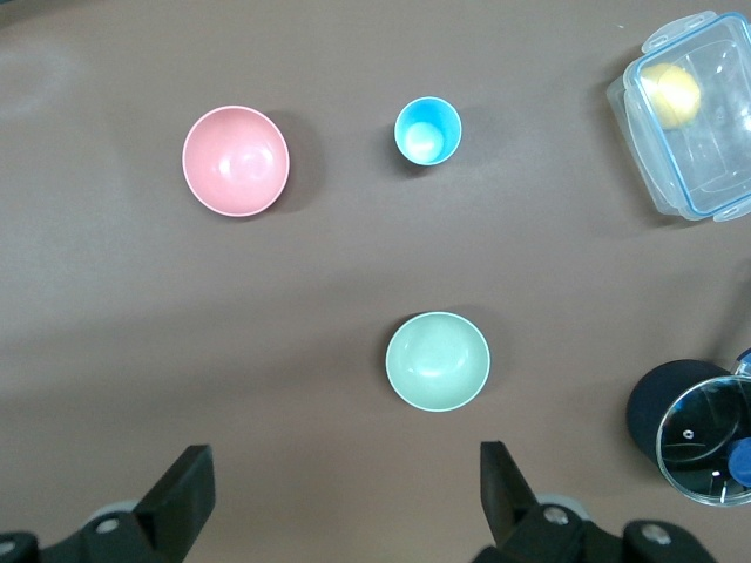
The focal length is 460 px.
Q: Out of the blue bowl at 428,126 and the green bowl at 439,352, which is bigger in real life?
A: the green bowl
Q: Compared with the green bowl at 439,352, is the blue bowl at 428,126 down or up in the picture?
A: up
